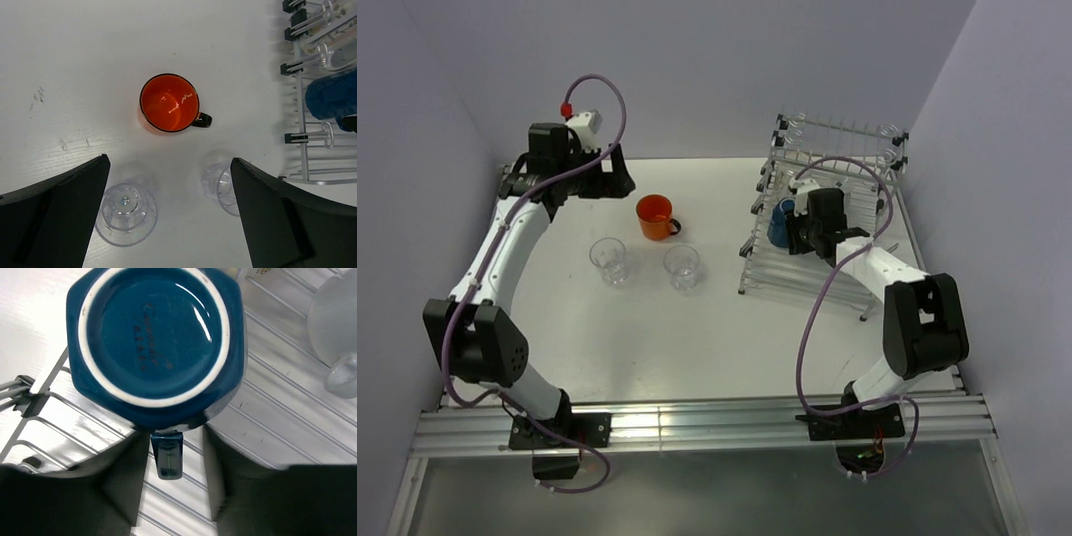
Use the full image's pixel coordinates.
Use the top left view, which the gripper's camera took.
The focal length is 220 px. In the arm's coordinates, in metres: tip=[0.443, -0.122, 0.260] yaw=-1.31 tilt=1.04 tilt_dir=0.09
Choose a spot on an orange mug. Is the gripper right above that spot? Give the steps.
Orange mug: at (169, 104)
Going straight down, the gripper lands at: (137, 164)
Offset right in the picture ~ 0.053 m
Offset up in the picture ~ 0.109 m
Picture right, in the arm's axes = (cos(yaw), sin(yaw)) = (cos(-1.31), sin(-1.31)) = (0.258, -0.966)
Picture up, in the arm's axes = (-sin(yaw), cos(yaw)) = (0.966, 0.258)
Move = offset right * picture right + offset up * picture up = 0.053 * (0.258, -0.966) + 0.109 * (0.966, 0.258) = (0.119, -0.023) m
Goal = tip + move = (0.443, -0.122) + (0.119, -0.023) = (0.562, -0.145) m
Distance to move = sqrt(0.119**2 + (-0.023)**2) = 0.121 m
Lined up (within 0.02 m)? 0.121 >= 0.02, so no
